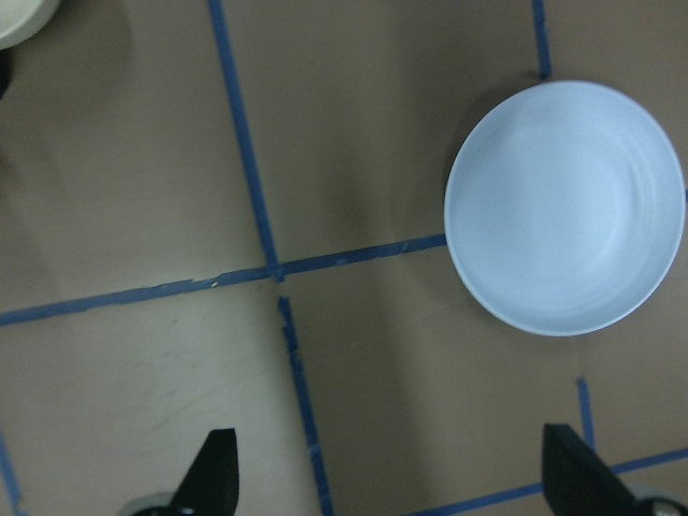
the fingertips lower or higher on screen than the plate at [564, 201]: lower
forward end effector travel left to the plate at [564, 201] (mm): 274
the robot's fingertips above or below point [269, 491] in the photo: above
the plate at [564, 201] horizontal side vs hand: right
